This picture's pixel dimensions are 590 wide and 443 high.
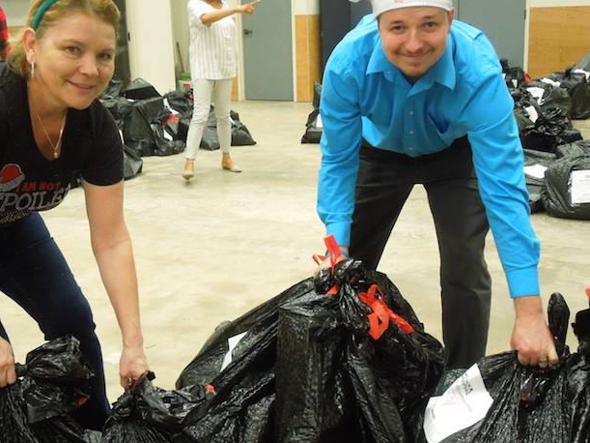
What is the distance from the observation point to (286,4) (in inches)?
388

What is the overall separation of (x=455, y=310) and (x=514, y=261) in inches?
19.4

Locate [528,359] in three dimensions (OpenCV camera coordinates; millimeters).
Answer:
(417, 246, 1414)

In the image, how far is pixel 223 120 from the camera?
5.35 metres

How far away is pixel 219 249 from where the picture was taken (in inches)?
145

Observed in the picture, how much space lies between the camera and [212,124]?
6.56m

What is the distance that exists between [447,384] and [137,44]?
802 cm

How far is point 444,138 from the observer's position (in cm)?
186

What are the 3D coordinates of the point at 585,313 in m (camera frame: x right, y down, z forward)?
(0.53, 0.17, 1.46)

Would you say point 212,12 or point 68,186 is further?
point 212,12

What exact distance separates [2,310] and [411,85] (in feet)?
6.31

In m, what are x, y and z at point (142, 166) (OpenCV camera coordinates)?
(-1.10, -0.39, 5.63)

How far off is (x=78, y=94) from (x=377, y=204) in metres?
0.95

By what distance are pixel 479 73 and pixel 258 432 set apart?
872 millimetres

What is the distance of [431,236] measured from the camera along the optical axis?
3.82 metres

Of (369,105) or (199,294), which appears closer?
(369,105)

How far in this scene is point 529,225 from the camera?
157 centimetres

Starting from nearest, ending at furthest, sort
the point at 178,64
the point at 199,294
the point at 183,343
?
the point at 183,343
the point at 199,294
the point at 178,64

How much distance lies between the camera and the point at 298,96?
10031 millimetres

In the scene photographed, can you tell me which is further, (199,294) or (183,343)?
(199,294)

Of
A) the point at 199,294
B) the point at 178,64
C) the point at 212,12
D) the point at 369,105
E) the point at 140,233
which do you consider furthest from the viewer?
the point at 178,64

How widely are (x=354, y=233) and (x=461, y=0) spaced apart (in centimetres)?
824

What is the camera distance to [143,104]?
6.12 m
